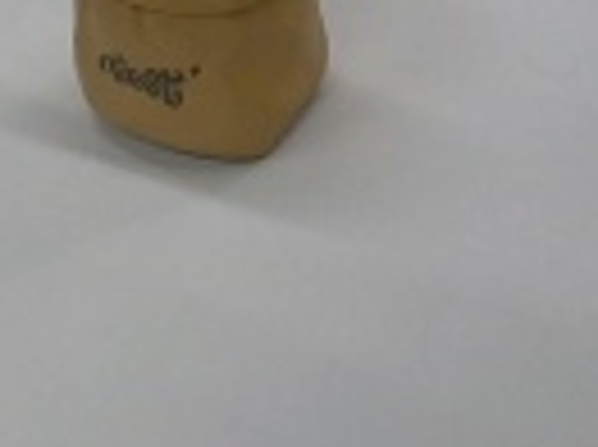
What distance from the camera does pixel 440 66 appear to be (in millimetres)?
353

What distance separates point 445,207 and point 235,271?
0.215 feet

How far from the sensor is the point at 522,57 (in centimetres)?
35.3

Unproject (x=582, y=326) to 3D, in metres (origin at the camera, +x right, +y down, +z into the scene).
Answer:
(0.072, 0.025, 0.268)

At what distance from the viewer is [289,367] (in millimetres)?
263

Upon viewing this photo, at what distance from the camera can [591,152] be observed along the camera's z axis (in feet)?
1.036

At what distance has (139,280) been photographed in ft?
0.941

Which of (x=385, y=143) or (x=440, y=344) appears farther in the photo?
(x=385, y=143)

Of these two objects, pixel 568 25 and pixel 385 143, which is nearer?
pixel 385 143

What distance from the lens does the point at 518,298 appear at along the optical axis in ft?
0.905

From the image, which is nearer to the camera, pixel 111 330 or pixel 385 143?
pixel 111 330

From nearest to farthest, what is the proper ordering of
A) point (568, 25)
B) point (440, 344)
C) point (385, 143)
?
point (440, 344)
point (385, 143)
point (568, 25)

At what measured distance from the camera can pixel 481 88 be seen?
342 mm

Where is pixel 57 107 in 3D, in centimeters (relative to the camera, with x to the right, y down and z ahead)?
(-8.7, -4.2, 34.9)

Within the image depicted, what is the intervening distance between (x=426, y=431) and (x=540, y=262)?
0.064 metres

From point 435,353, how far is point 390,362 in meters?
0.012

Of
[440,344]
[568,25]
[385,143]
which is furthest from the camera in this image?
[568,25]

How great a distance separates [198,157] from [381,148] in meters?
0.059

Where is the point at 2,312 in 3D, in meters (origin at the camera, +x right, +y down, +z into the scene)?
(-0.085, 0.025, 0.281)

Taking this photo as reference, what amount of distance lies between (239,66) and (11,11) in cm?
15.1

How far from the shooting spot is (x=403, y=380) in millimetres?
258

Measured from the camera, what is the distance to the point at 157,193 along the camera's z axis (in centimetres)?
31.3

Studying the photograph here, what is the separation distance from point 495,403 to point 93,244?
12.3 centimetres
